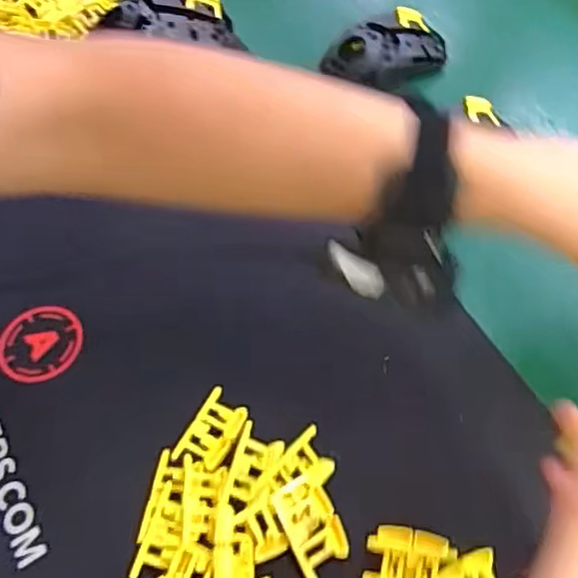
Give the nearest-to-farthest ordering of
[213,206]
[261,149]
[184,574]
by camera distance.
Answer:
[261,149]
[213,206]
[184,574]

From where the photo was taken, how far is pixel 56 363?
40.6 cm

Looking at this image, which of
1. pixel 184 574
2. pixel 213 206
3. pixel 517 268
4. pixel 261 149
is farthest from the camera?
pixel 517 268

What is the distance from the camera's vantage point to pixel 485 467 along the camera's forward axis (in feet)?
1.419

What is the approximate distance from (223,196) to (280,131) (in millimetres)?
47

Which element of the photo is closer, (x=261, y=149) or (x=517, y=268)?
(x=261, y=149)

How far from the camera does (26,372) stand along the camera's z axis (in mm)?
403

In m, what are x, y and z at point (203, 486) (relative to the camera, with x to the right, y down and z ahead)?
(-0.043, 0.100, 0.360)

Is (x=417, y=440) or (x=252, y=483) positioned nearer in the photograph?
(x=252, y=483)

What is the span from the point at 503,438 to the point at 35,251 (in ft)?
1.090

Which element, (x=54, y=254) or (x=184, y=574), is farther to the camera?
(x=54, y=254)

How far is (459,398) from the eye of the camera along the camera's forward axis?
43.2 centimetres

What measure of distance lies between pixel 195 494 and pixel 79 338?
12.3cm

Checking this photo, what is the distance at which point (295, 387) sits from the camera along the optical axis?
0.455 metres

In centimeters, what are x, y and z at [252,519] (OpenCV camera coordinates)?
(-1.7, 11.5, 35.4)

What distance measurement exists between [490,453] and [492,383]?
47 mm

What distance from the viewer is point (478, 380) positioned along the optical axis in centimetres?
42.4

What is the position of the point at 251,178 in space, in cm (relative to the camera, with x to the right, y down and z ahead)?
(-1.6, -5.0, 28.5)

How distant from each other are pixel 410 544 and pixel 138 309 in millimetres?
229

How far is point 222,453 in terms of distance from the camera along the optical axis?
0.375 meters

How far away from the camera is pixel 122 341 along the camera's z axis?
1.481 ft

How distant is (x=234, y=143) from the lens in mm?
272
